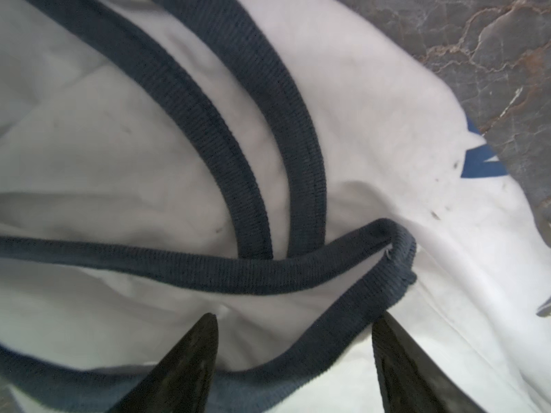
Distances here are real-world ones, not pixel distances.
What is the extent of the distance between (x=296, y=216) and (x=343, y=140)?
1.45 inches

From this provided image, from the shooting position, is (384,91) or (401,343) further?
(384,91)

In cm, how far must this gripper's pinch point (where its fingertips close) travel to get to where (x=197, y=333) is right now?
3.8

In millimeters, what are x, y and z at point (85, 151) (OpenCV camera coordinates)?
(-72, -20, 95)

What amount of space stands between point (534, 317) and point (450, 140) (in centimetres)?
10.2

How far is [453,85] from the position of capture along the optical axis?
0.097m

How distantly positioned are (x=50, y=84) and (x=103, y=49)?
0.073 feet

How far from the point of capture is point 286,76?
90 mm

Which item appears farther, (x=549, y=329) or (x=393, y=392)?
(x=549, y=329)

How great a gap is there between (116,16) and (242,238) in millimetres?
88

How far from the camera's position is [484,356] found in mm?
112

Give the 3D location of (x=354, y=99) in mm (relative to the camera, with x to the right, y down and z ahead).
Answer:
(34, -42, 94)

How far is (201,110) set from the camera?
0.093m

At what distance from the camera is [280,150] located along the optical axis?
99 millimetres

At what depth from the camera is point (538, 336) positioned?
0.114m

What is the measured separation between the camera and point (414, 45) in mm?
94

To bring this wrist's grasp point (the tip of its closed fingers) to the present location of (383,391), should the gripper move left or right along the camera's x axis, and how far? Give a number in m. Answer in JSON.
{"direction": "right", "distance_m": 0.031}

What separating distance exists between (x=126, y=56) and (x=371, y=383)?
0.555 ft

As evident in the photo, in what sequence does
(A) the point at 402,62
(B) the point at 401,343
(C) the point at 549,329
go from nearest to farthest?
(B) the point at 401,343
(A) the point at 402,62
(C) the point at 549,329

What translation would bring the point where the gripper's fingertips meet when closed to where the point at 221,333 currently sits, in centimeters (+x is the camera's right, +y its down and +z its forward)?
(-3.2, 0.5, 1.3)

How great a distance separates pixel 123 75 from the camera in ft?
0.296

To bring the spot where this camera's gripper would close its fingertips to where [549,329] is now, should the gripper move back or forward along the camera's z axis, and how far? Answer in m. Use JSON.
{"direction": "forward", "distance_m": 0.019}

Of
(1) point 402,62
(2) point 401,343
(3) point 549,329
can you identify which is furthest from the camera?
(3) point 549,329

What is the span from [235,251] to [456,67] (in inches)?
5.01

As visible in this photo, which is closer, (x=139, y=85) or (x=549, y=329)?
(x=139, y=85)

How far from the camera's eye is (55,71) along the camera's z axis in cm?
8.7

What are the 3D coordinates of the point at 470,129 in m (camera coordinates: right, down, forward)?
(0.091, -0.034, 0.099)
